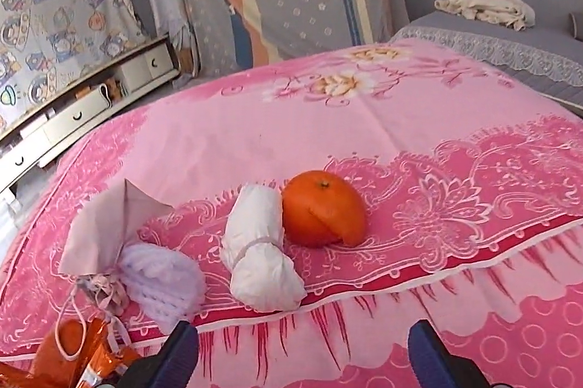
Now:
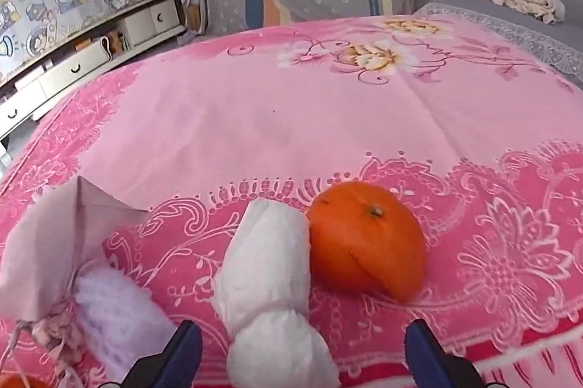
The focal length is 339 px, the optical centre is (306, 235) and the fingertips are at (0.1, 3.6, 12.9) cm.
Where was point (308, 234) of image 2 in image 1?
[281, 203]
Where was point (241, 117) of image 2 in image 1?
[235, 141]
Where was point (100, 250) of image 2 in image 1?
[137, 236]
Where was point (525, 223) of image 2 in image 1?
[451, 189]
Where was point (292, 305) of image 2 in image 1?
[270, 240]
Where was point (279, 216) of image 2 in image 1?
[261, 192]
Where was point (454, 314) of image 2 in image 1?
[391, 251]
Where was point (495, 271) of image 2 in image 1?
[423, 221]
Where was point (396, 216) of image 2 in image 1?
[338, 186]
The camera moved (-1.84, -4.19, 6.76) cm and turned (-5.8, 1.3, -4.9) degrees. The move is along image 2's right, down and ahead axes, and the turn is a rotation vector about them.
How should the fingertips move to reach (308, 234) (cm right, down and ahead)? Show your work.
In image 1: (281, 203)
Lens distortion: small
With the camera's turn undone = (281, 203) rotated by (5.8, -1.3, 4.9) degrees = (277, 165)
Shift in y = 165 - 234 = -69 px
Pixels from centre = 165 - 235 = -70 px
Depth = (focal length * move down - pixels from centre * move ahead) / shift = (339 * (-4.19) - (-70) * 6.76) / (-69) = (-1420.41 - (-473.2)) / (-69) = -947.21 / (-69) = 13.7 cm
Right of the camera = (x - centre x) * depth / focal length = (308 - 306) * 13.7 / 339 = 0.1 cm
Down from the camera = (y - centre y) * depth / focal length = (234 - 235) * 13.7 / 339 = 0.0 cm
From the fingertips = (right, down, depth) - fingertips = (0.1, 0.0, 13.7) - (0.1, 3.6, 12.9) = (0.0, -3.6, 0.8) cm
Between the fingers? no
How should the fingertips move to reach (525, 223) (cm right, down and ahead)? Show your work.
In image 1: (451, 189)
Lens distortion: too large to triangulate
Estimated depth ~ 16.2 cm
Right of the camera ~ 12.4 cm
Down from the camera ~ -0.7 cm
From the fingertips = (right, down, depth) - fingertips = (12.4, -0.7, 16.2) - (0.1, 3.6, 12.9) = (12.3, -4.3, 3.3) cm
Between the fingers? no
